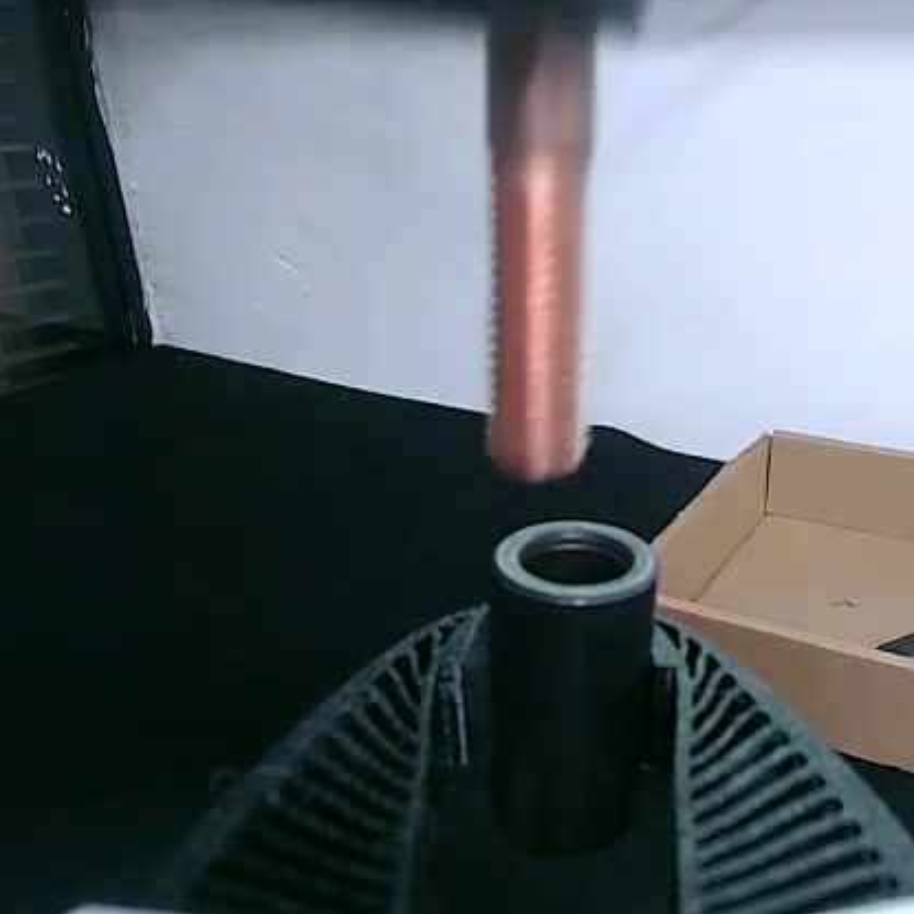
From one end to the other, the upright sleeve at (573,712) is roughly 41 millimeters.
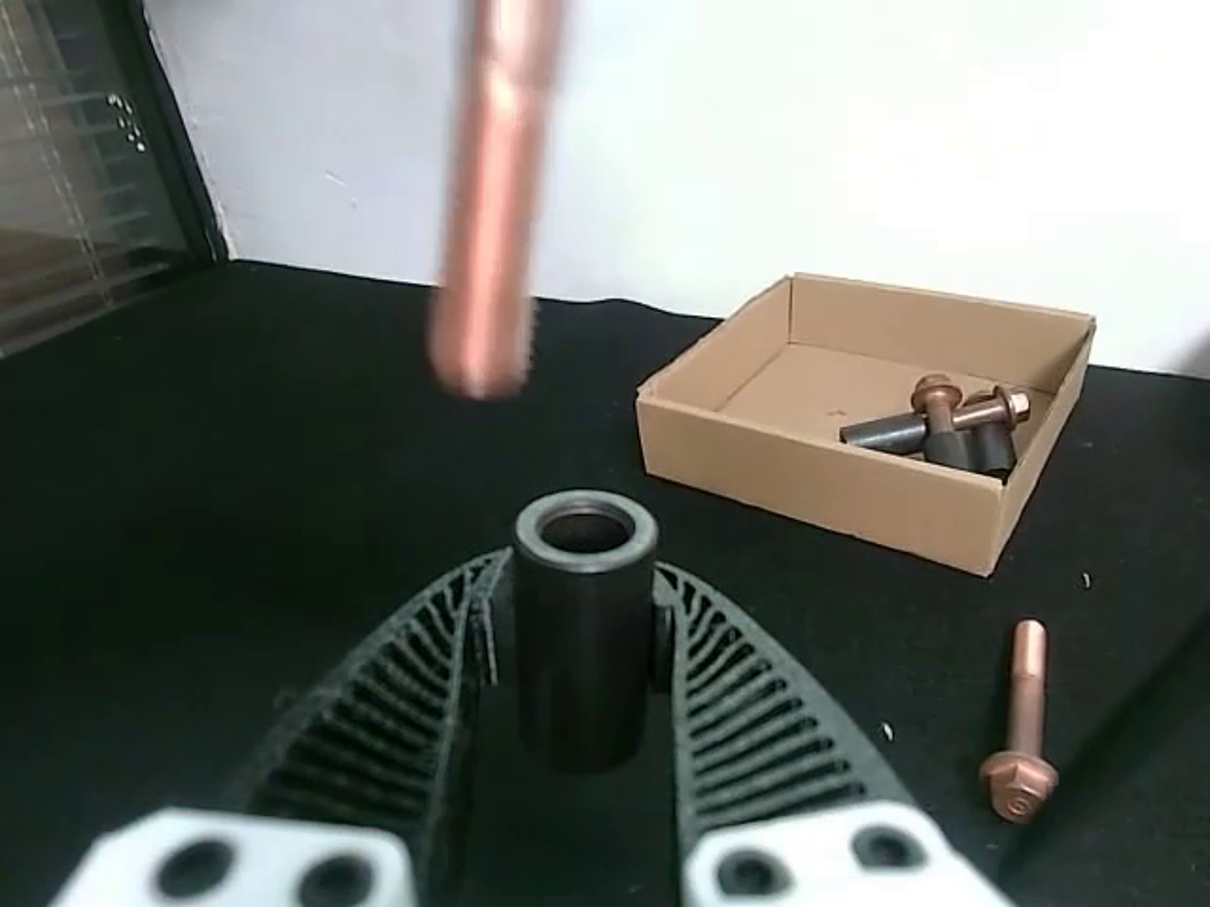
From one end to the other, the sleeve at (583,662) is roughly 44 millimeters.
